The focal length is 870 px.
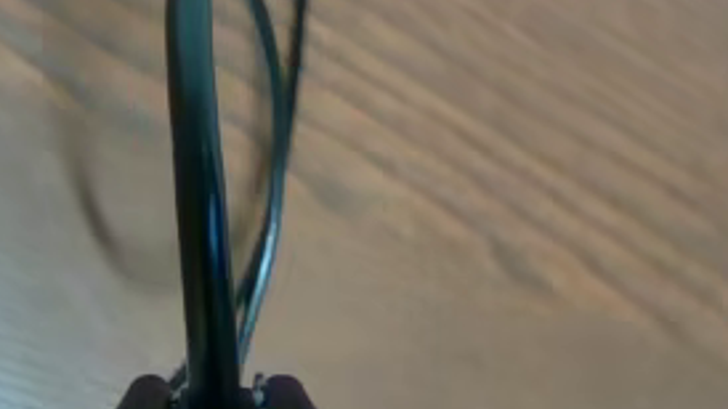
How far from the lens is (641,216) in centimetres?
38.6

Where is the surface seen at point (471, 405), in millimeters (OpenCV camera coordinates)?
(40, 78, 359)

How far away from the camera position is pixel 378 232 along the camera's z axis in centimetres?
32.8

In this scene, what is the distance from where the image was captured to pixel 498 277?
0.356 meters

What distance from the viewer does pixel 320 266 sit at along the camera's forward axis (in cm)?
31.8

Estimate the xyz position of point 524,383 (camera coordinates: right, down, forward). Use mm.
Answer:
(62, 71, 370)

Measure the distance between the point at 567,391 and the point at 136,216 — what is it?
198 mm

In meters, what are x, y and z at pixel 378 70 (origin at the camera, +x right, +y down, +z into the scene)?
(0.004, -0.049, 0.318)

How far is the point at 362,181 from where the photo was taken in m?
0.321

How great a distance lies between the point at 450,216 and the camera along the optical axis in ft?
1.121

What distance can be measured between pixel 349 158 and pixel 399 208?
0.094 ft

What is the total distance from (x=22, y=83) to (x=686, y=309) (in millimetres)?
296

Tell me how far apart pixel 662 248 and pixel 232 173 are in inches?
7.75

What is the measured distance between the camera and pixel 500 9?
338 millimetres

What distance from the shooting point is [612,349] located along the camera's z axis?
389 mm

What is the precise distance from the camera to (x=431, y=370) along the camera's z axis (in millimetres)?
348

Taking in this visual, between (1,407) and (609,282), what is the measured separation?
24.6 centimetres
